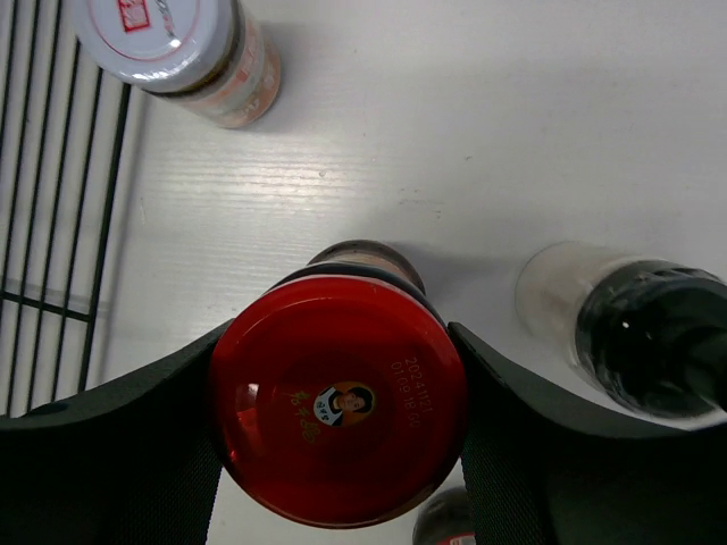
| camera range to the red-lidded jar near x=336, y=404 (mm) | 105 |
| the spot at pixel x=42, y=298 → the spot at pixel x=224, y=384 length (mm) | 250 |
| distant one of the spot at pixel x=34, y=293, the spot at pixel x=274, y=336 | spot at pixel x=34, y=293 |
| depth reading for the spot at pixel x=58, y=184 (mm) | 277 |
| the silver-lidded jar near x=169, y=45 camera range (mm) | 170 |
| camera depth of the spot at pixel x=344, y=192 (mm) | 265 |
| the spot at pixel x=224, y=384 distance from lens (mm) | 105 |
